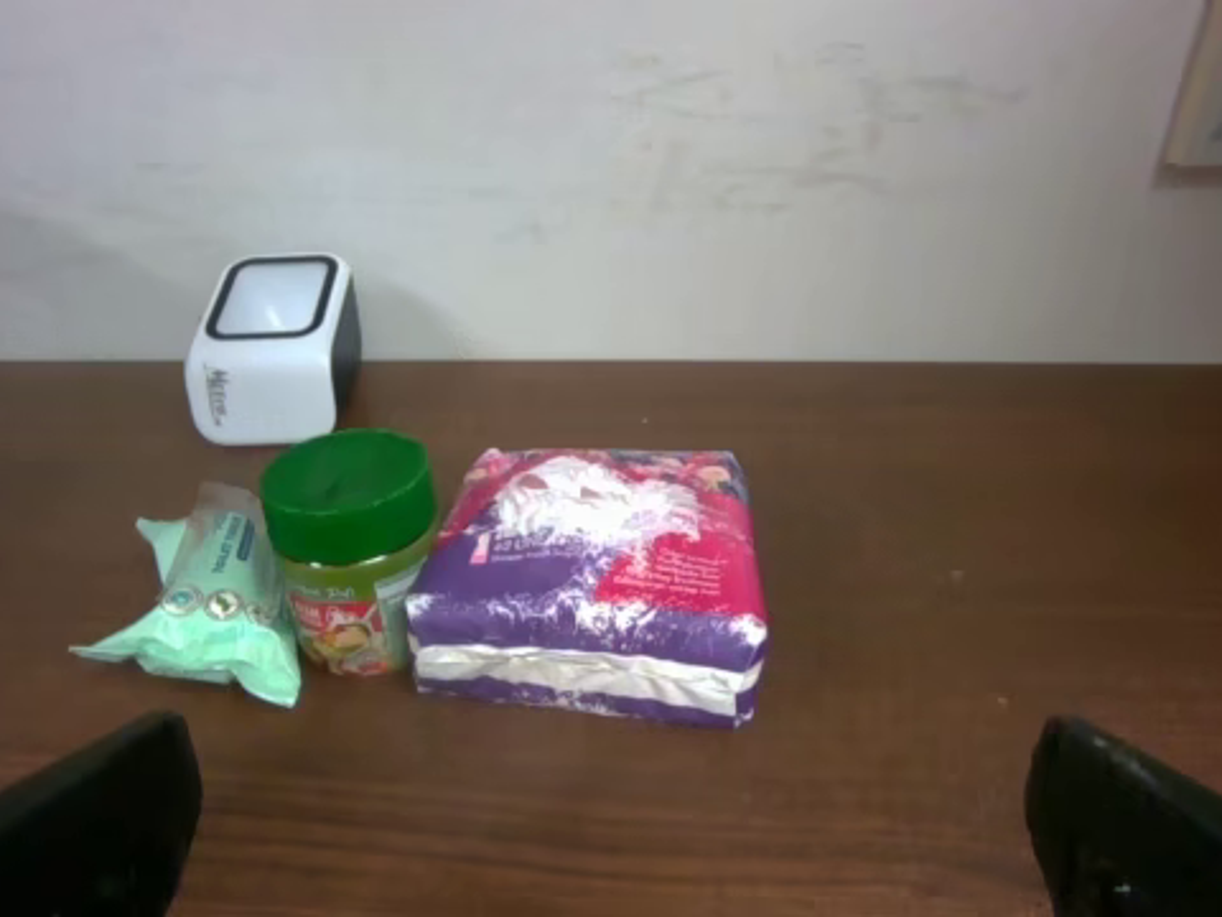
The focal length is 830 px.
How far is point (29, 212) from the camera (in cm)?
60.3
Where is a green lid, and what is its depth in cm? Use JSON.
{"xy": [347, 495], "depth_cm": 30.9}
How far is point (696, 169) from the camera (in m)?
0.564
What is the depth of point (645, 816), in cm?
28.3
